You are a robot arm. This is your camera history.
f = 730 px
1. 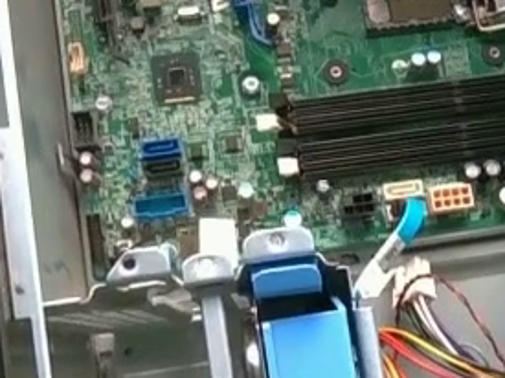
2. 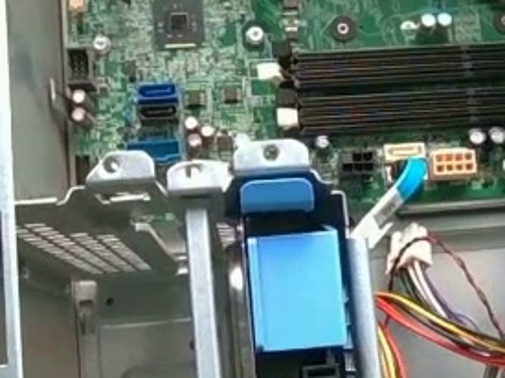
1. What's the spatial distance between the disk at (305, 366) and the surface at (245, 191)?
My estimate is 4.2 cm.
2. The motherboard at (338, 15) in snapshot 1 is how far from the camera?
Approximately 34.7 cm.
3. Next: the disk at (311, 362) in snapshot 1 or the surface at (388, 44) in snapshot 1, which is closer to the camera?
It's the disk at (311, 362) in snapshot 1.
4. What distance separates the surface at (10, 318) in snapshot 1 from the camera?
Approximately 16.5 cm.
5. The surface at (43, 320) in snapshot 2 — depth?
I'd say 26.2 cm.
